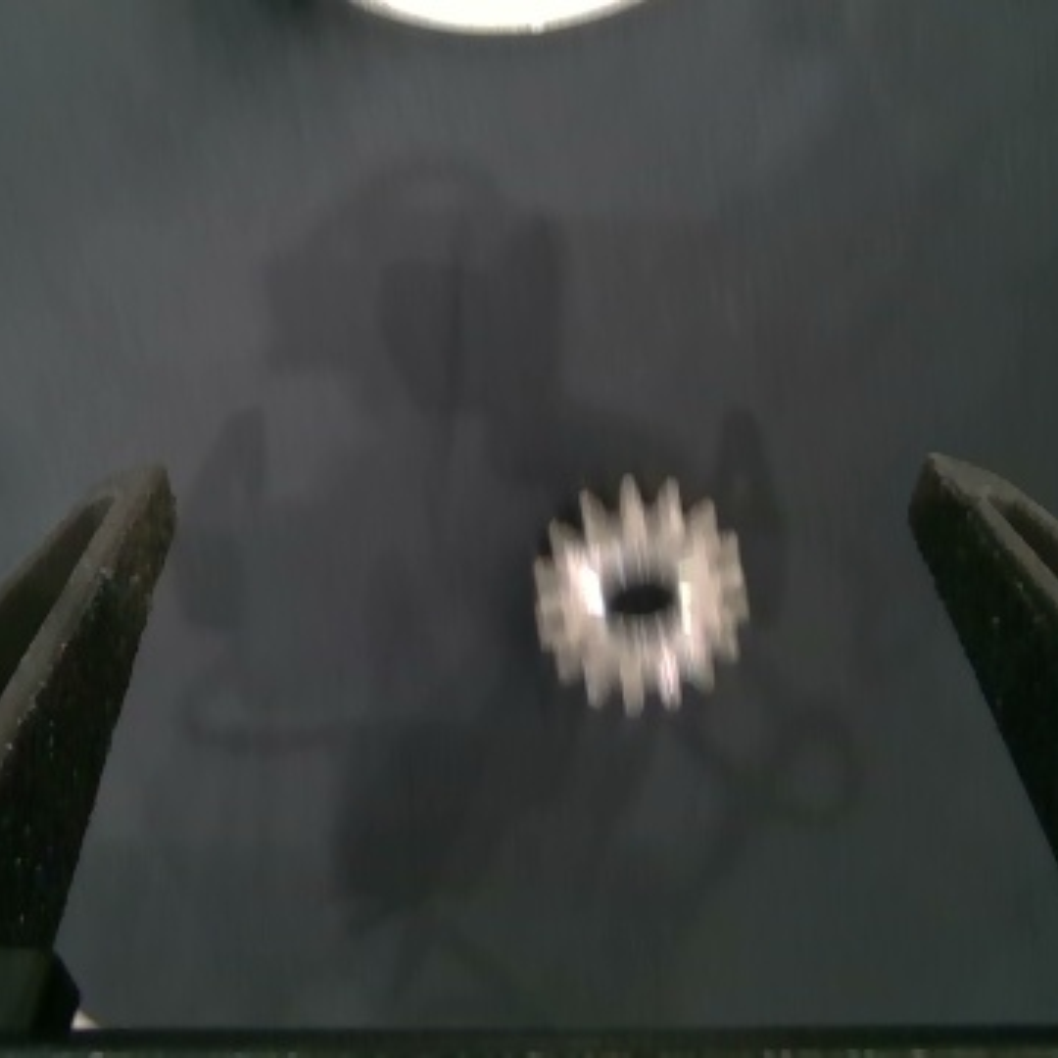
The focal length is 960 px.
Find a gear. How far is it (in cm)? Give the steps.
Location: (639, 574)
Endpoints: (621, 484), (656, 693)
Size in pixels = √((656 − 621)² + (693 − 484)²) = 212 px
Actual size ≈ 4.3 cm
Distance = focal length × actual size / size in pixels = 960 × 4.3 / 212 = 19.5 cm
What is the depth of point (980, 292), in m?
0.19
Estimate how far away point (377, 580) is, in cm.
21.2
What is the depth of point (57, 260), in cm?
19.5
